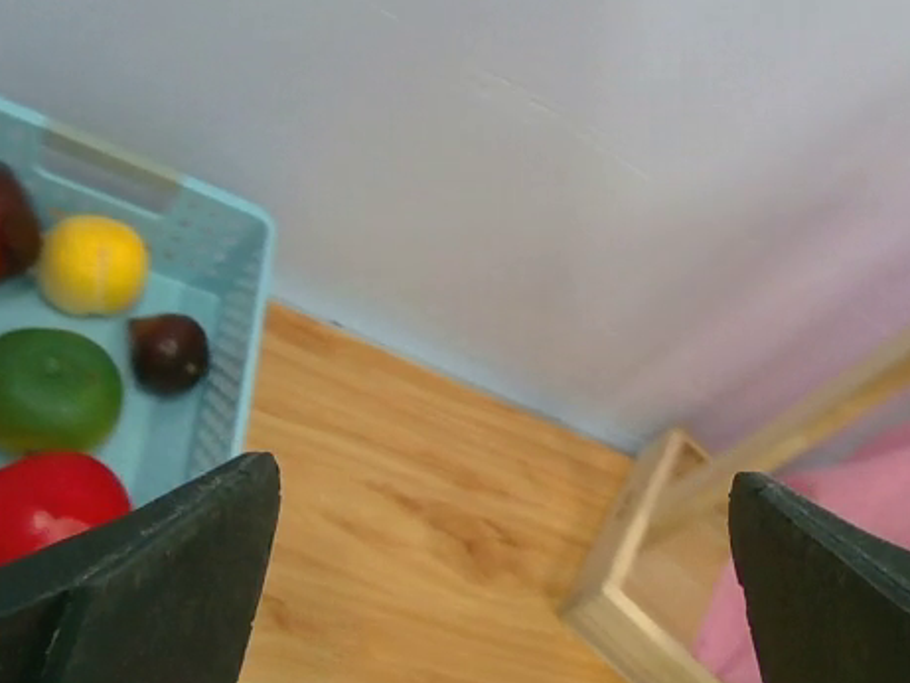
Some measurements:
Query: Panning which way, right or left, would carry the dark purple fruit located at [168, 342] out of view before it ever reaches the centre?
Result: Right.
Query: If you had to nudge the green fruit located at [42, 387] out of the gripper's reach, which direction, left or right, in the camera frame would you nudge it?
Result: Left.
